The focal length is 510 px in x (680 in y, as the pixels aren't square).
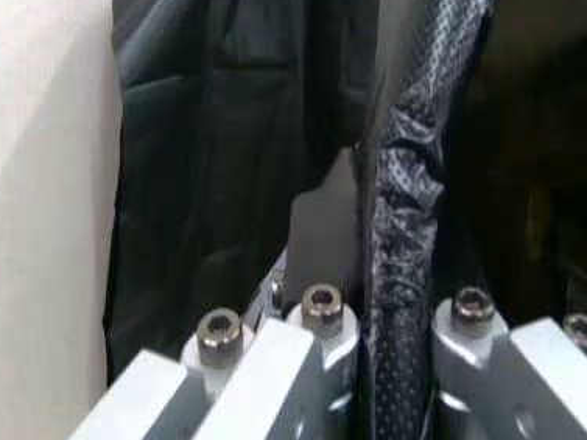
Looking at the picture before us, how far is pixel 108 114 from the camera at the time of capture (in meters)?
0.369

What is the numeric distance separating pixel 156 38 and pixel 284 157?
0.402 feet

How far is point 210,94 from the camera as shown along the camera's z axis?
1.119 ft

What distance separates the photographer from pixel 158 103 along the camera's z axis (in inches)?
12.57

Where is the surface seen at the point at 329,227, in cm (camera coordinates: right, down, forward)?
(0.8, 0.1, 11.1)

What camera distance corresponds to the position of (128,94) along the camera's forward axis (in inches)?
12.06

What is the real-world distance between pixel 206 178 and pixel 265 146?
0.050 metres

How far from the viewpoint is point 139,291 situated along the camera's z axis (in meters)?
0.355

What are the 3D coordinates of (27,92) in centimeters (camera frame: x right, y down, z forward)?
(-17.4, -6.3, 33.8)

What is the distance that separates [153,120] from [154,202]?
4.3 centimetres

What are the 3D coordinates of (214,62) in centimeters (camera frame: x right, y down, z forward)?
(-5.2, -7.9, 33.8)

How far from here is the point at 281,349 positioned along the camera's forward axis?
0.082 m

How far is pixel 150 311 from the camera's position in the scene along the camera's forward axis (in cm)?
36.4

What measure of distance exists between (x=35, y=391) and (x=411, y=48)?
1.250 feet

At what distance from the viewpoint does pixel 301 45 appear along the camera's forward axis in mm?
385

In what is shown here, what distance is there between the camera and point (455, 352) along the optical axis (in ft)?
0.293

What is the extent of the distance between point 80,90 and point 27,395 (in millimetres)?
174

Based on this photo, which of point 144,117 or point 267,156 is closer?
point 144,117

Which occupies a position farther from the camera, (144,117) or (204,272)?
(204,272)

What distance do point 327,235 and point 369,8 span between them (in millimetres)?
315
